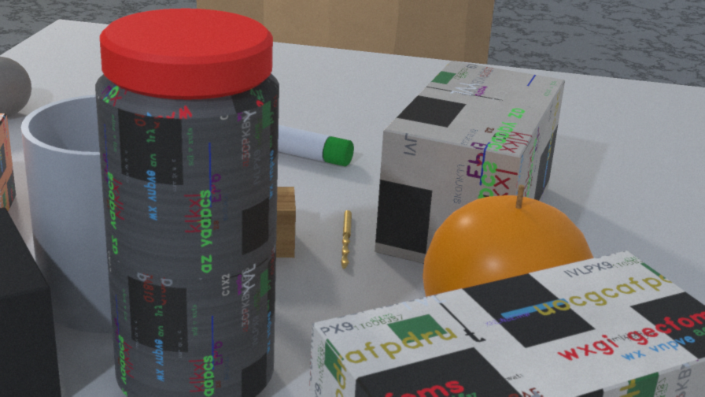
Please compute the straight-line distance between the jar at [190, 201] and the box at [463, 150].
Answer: 0.174 m
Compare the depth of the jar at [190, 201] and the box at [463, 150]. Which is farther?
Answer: The box
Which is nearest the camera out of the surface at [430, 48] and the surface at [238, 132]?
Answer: The surface at [238, 132]
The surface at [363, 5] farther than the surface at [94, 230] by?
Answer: 1.646 m
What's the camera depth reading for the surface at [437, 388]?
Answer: 0.293 m
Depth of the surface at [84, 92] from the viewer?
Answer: 0.698 m
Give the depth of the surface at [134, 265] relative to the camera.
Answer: 0.354 m
